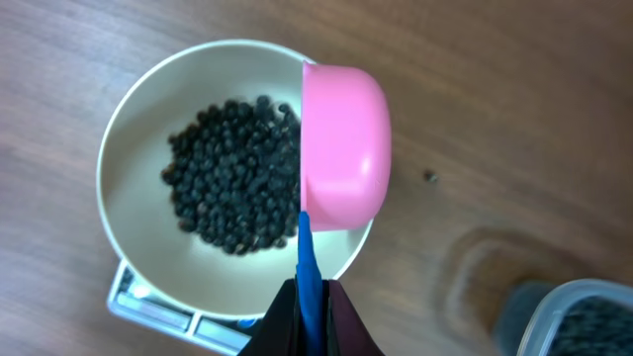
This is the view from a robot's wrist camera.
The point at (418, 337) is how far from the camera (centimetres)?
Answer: I'd estimate 30.8 centimetres.
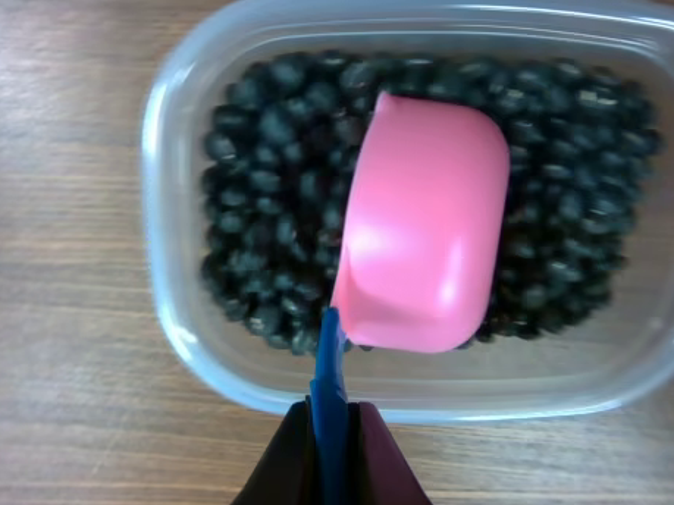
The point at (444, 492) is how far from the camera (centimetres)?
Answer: I'd estimate 24.7 centimetres.
